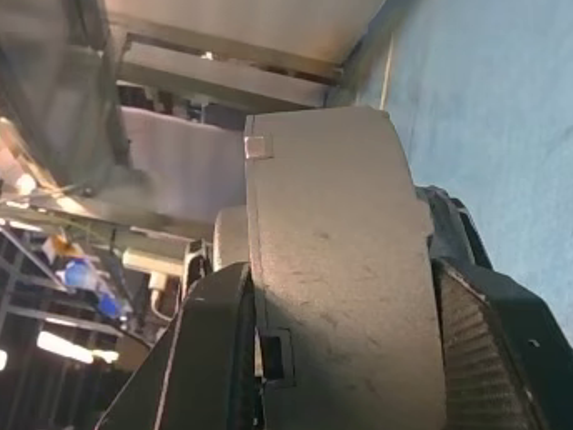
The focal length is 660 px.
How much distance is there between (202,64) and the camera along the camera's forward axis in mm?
1076

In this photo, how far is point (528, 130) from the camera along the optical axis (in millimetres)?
380

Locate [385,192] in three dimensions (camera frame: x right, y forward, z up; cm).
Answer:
(1.5, 10.1, 0.3)

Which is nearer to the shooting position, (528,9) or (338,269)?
(338,269)

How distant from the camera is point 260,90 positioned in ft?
3.69

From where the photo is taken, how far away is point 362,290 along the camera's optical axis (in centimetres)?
9.2

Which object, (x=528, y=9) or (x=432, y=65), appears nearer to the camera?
(x=528, y=9)

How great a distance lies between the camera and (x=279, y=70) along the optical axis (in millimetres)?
1090

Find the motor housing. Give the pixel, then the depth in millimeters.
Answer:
[343,354], 90 millimeters

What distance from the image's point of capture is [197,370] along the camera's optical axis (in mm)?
71

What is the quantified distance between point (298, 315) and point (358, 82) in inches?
34.23

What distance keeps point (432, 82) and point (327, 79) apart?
517mm

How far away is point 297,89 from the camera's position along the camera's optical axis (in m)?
1.12

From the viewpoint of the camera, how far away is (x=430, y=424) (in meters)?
0.09

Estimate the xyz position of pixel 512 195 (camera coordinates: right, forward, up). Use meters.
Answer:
(0.129, 0.380, 0.011)

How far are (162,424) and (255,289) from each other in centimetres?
3.0
